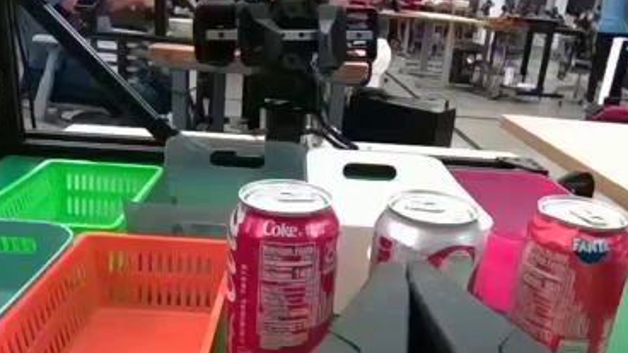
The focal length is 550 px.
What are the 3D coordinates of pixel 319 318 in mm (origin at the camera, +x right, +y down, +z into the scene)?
(4, 84, 325)

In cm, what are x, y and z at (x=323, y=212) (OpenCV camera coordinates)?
(0.6, 2.0, 30.8)

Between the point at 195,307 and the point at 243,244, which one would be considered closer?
the point at 243,244

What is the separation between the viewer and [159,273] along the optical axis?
1.334ft

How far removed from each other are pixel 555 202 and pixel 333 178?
0.239m

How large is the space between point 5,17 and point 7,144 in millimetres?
158

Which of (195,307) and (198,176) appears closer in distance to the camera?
(195,307)

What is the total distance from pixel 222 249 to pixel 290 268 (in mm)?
119

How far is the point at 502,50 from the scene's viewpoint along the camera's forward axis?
4.437m

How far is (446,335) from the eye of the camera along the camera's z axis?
0.073m

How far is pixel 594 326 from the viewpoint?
32.6 centimetres

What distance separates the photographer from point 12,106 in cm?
71.7

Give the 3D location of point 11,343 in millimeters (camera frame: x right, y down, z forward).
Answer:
(-162, 90, 299)

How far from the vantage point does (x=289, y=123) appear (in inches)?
29.32

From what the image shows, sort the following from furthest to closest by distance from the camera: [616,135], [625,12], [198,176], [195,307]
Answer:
[625,12]
[616,135]
[198,176]
[195,307]

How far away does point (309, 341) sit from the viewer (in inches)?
12.74

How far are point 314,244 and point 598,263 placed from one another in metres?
0.164

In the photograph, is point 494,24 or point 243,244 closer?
point 243,244

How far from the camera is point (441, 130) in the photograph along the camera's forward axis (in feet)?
9.034

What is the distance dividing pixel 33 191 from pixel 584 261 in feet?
1.519

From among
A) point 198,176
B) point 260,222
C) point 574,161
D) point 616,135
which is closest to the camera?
point 260,222

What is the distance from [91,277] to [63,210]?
0.636 ft

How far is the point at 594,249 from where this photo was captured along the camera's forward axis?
1.013 ft
